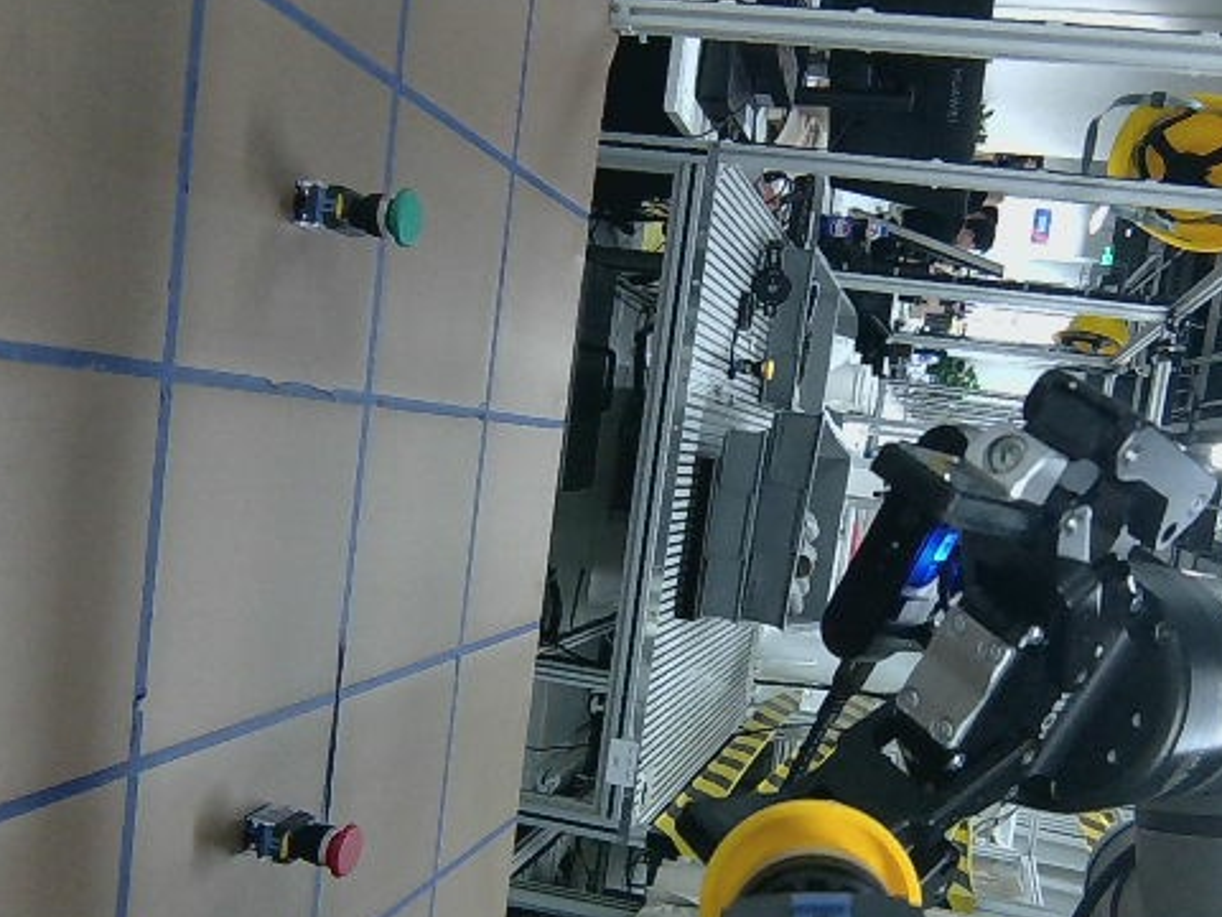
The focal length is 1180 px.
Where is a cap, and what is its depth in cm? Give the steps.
Position in the image: (808, 862)
Edges: (702, 880), (901, 845)
Size in pixels = √((901 - 702)² + (880 - 845)²) = 202 px
Actual size ≈ 3.4 cm
Depth = focal length × actual size / size in pixels = 1180 × 3.4 / 202 = 19.9 cm
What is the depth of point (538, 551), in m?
1.357
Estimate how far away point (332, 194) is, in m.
0.800
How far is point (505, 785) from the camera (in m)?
1.378
